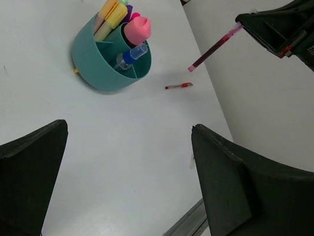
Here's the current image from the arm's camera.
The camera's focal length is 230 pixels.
1. Would the hand remain short of the blue-capped bottle at x=131, y=56 following a 16 centimetres forward move along its axis?
a: No
b: Yes
b
